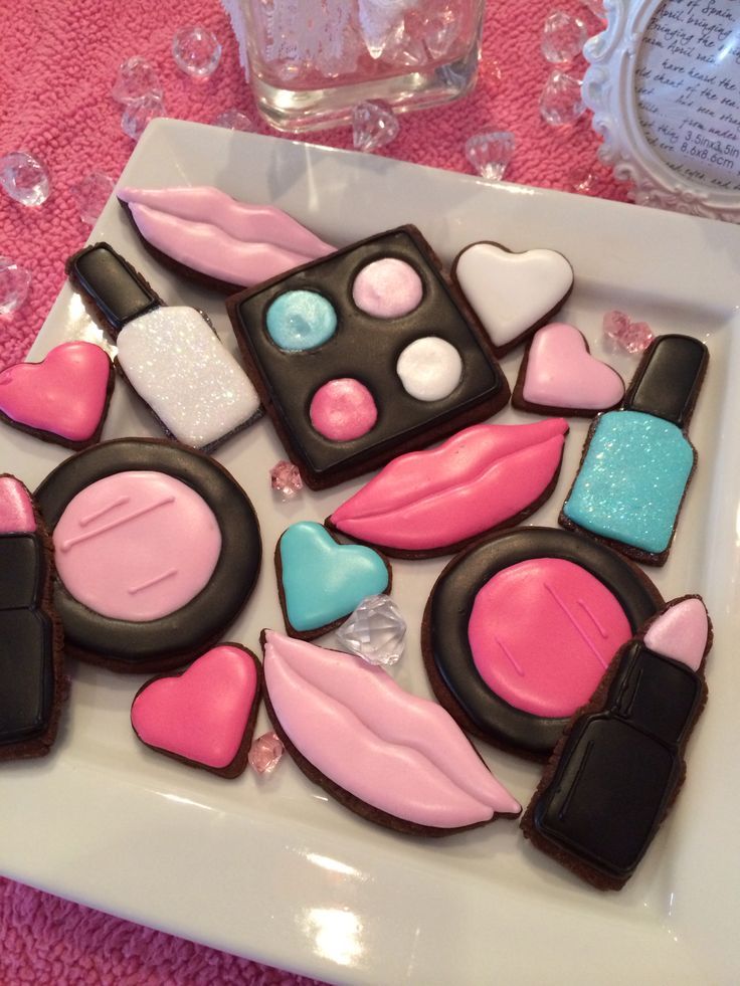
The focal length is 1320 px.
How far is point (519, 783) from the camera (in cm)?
39.2
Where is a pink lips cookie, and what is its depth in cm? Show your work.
Location: (455, 488)
Endpoints: (343, 533), (562, 446)
Span in the image = √((562 - 343)² + (533 - 446)²) = 236 px
Real span ≈ 7.4 cm
Depth = focal length · real span / span in the image = 1320 · 7.4 / 236 = 41.4 cm
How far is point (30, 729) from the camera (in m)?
0.379
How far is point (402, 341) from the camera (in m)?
0.426
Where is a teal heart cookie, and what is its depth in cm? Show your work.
Location: (324, 577)
Endpoints: (279, 584), (389, 567)
Span in the image = √((389 - 279)² + (584 - 567)²) = 111 px
Real span ≈ 3.4 cm
Depth = focal length · real span / span in the image = 1320 · 3.4 / 111 = 40.4 cm
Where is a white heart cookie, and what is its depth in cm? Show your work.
Location: (512, 287)
Endpoints: (457, 282), (568, 291)
Span in the image = √((568 - 457)² + (291 - 282)²) = 111 px
Real span ≈ 3.6 cm
Depth = focal length · real span / span in the image = 1320 · 3.6 / 111 = 42.8 cm
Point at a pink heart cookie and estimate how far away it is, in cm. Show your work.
Location: (203, 711)
Endpoints: (148, 746), (259, 672)
Span in the image = √((259 - 148)² + (746 - 672)²) = 133 px
Real span ≈ 4.0 cm
Depth = focal length · real span / span in the image = 1320 · 4.0 / 133 = 39.7 cm
